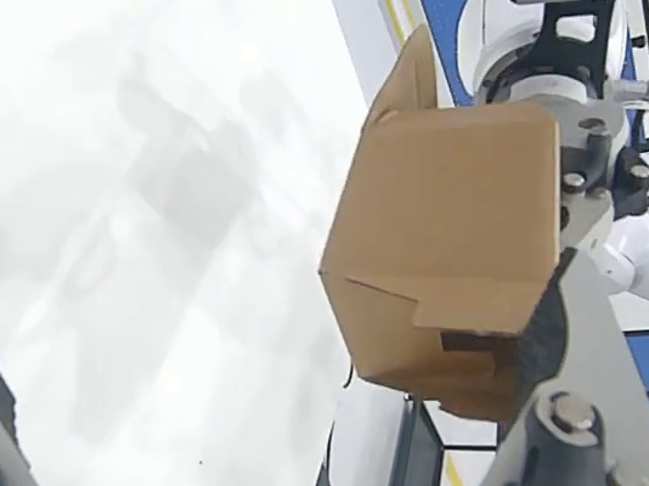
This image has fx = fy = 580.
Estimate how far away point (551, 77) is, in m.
0.305
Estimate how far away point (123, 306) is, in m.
0.360
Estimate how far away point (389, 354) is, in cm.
23.3
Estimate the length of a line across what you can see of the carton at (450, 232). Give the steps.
Real size ≈ 12.3 cm
Endpoints: (402, 390), (489, 105)
Apparent size = √((489 - 402)² + (390 - 105)²) = 298 px
